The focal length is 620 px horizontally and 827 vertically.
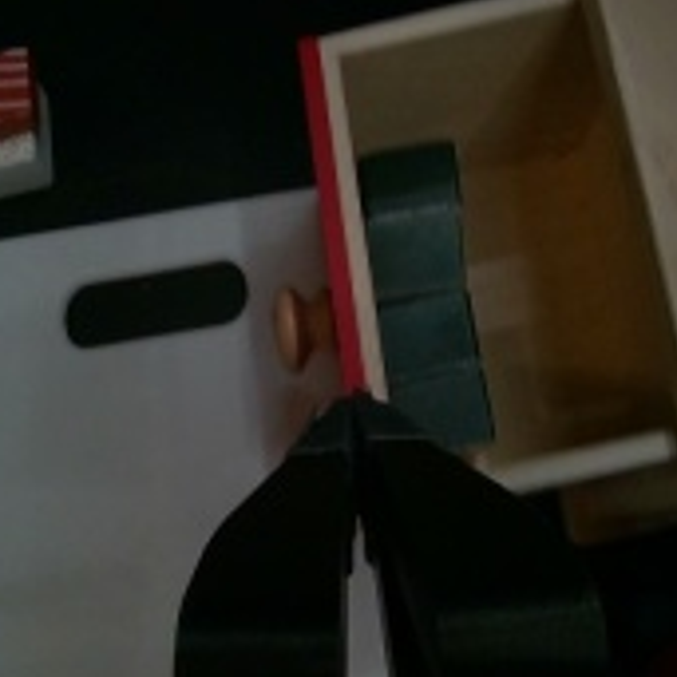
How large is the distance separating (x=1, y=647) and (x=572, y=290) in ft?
0.858

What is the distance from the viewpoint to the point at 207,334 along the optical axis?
0.272 metres

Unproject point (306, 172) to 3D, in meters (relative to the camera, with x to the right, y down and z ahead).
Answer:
(-0.015, -0.058, 0.291)

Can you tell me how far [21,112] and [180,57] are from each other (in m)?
0.078

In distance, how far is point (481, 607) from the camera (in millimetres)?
72

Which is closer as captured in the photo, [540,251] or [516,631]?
[516,631]

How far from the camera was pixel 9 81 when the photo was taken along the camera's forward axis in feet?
0.862

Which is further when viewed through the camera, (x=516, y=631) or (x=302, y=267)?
(x=302, y=267)

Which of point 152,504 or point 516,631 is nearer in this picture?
point 516,631

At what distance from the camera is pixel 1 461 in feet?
0.843

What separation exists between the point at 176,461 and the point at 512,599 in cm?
20.7

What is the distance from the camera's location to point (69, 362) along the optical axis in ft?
0.878

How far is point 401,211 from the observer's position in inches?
9.22

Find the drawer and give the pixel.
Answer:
(469, 223)

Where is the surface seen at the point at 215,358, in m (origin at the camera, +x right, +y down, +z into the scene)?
(-0.054, 0.007, 0.270)

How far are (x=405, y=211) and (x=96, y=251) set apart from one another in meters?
0.142

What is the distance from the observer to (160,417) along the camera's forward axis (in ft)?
0.865

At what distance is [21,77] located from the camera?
263 millimetres
